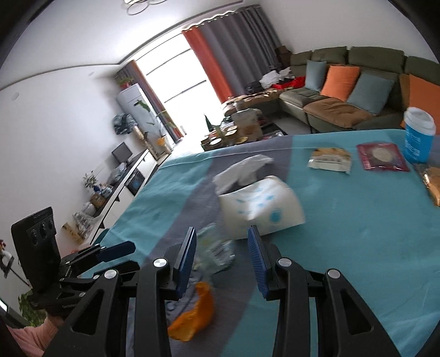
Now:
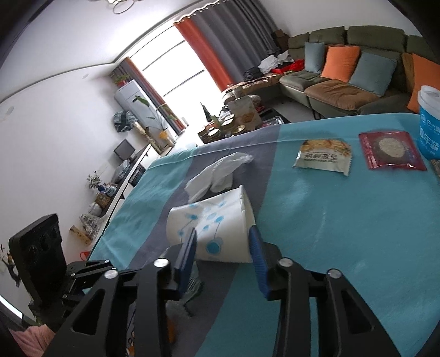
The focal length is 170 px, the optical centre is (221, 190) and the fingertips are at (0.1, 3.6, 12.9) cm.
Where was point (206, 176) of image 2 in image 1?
[233, 172]
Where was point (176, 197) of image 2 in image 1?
[199, 191]
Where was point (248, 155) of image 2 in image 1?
[269, 157]
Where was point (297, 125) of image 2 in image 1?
[307, 136]
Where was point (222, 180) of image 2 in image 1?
[249, 176]
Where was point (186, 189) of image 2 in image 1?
[214, 182]
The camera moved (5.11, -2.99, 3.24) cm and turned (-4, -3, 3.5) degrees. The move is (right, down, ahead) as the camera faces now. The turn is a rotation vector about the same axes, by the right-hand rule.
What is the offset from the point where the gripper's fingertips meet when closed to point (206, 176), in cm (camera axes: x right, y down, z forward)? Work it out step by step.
In image 1: (233, 172)
Lens distortion: small
Without the rotation = (233, 172) rotated by (4, 3, -3.5) degrees = (241, 159)
Disparity in x = 241 - 206 = 35 px
Pixels from centre = 241 - 221 = 20 px
Depth = (focal length * move right - pixels from centre * move ahead) / disparity = (170 * 5.11 - 20 * 3.24) / 35 = (868.7 - 64.8) / 35 = 803.9 / 35 = 23.0 cm
Right of the camera = (x - centre x) * depth / focal length = (206 - 221) * 23.0 / 170 = -2.0 cm
Down from the camera = (y - centre y) * depth / focal length = (176 - 190) * 23.0 / 170 = -1.9 cm
Offset = (right, down, depth) - fingertips = (-2.0, -1.9, 23.0) - (0.1, 3.6, 12.9) = (-2.1, -5.5, 10.1) cm
Between the fingers? no
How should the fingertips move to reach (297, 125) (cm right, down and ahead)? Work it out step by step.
In image 1: (307, 136)
Lens distortion: too large to triangulate
Depth: about 22.4 cm
Right of the camera: about 11.4 cm
Down from the camera: about -9.8 cm
Offset = (right, down, depth) - fingertips = (11.4, -9.8, 22.4) - (0.1, 3.6, 12.9) = (11.3, -13.4, 9.5) cm
Between the fingers? no
